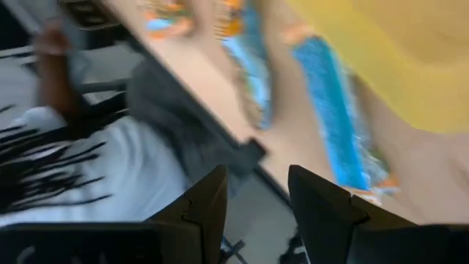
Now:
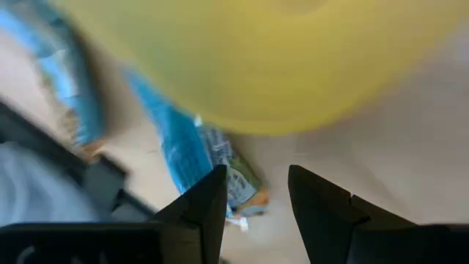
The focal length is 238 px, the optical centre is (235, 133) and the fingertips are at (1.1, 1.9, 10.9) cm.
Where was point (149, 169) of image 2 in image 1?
[286, 151]
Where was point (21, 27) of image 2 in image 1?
[246, 58]
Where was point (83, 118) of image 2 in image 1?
[267, 113]
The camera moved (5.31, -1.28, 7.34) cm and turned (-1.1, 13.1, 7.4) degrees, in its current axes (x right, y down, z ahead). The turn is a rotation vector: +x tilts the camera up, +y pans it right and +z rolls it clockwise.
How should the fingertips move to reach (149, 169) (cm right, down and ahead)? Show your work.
Same point in image 1: (286, 151)
Lens distortion: small
Corrected for the turn = (286, 151) rotated by (1.1, -13.1, -7.4) degrees = (232, 143)
Shift in x = 232 − 149 = 83 px
Pixels from centre = 232 − 235 = -3 px
Depth = (focal length × move right − pixels from centre × move ahead) / shift = (238 × 5.31 − (-3) × 7.34) / 83 = (1263.78 − (-22.02)) / 83 = 1285.8 / 83 = 15.5 cm
Right of the camera = (x − centre x) × depth / focal length = (149 − 235) × 15.5 / 238 = -5.6 cm
Down from the camera = (y − centre y) × depth / focal length = (169 − 133) × 15.5 / 238 = 2.3 cm
Offset = (right, down, depth) − fingertips = (-5.6, 2.3, 15.5) − (1.1, 1.9, 10.9) = (-6.7, 0.4, 4.6) cm
Between the fingers? no
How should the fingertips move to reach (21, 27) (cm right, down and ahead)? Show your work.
Same point in image 1: (246, 58)
Lens distortion: small
Corrected for the turn = (246, 58) rotated by (1.1, -13.1, -7.4) degrees = (181, 54)
Shift in x = 181 − 21 = 160 px
Pixels from centre = 181 − 235 = -54 px
Depth = (focal length × move right − pixels from centre × move ahead) / shift = (238 × 5.31 − (-54) × 7.34) / 160 = (1263.78 − (-396.36)) / 160 = 1660.14 / 160 = 10.4 cm
Right of the camera ≈ -9.5 cm
Down from the camera ≈ -4.7 cm
Offset = (right, down, depth) − fingertips = (-9.5, -4.7, 10.4) − (1.1, 1.9, 10.9) = (-10.6, -6.6, -0.5) cm
Between the fingers? no
